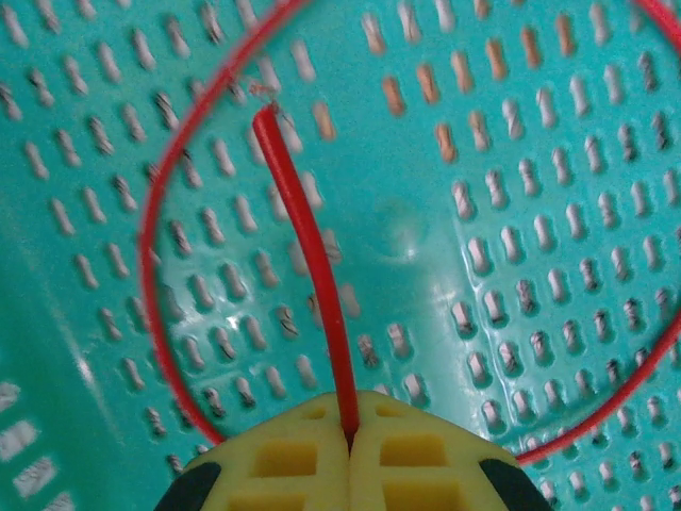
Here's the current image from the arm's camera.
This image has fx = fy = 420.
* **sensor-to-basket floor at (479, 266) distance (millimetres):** 110
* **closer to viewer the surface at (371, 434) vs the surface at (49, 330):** surface at (371, 434)
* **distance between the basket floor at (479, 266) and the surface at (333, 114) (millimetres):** 55
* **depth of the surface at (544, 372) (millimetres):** 116
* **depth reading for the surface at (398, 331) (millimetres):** 113
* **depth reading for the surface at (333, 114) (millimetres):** 103
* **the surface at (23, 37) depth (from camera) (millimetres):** 98
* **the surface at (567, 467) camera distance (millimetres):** 121
